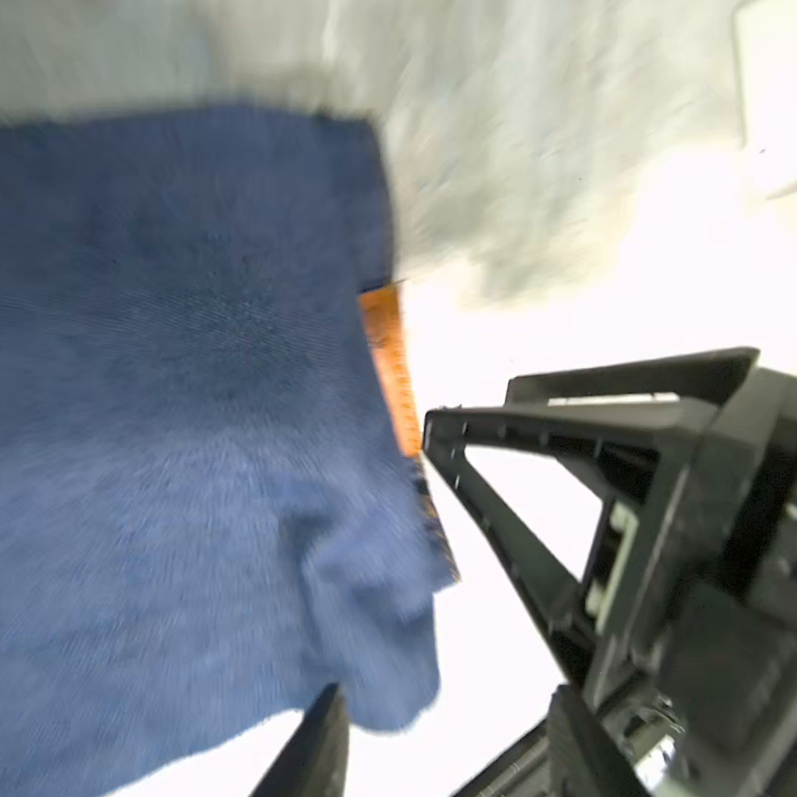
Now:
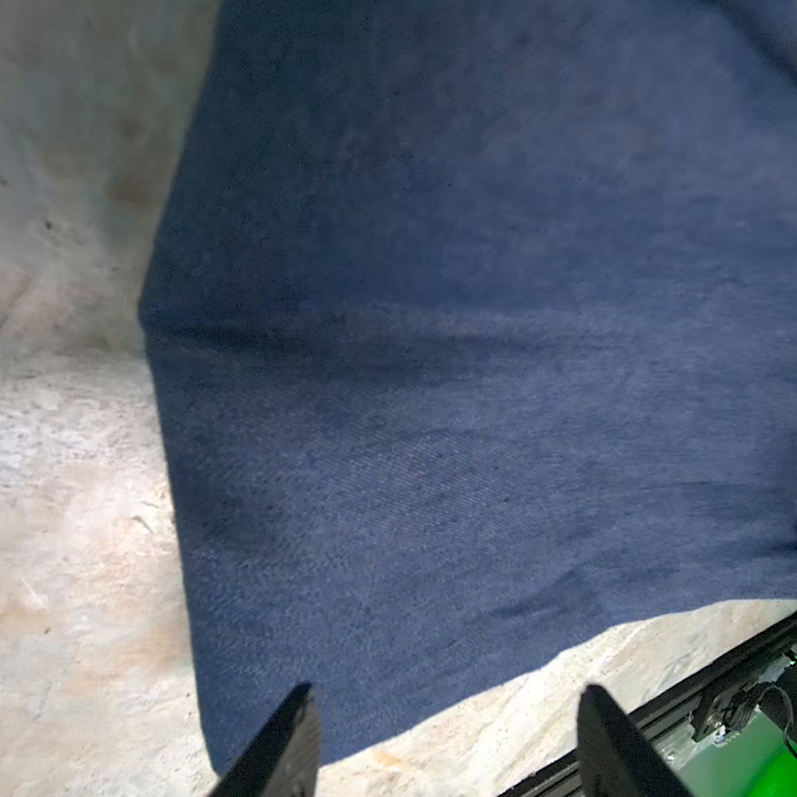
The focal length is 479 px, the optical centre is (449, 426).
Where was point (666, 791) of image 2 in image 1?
on the gripper
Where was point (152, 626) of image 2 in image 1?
out of view
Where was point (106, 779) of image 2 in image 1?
out of view
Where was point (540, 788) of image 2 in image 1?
out of view
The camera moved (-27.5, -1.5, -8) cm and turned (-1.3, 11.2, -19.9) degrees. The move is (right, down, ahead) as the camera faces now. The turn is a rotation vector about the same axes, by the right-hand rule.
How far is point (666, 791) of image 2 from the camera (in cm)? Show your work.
In image 1: it moves with the camera, so can't triangulate
Estimated depth ≈ 6.7 cm
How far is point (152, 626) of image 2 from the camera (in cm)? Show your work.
In image 1: out of view, so can't triangulate
Estimated depth ≈ 14.6 cm
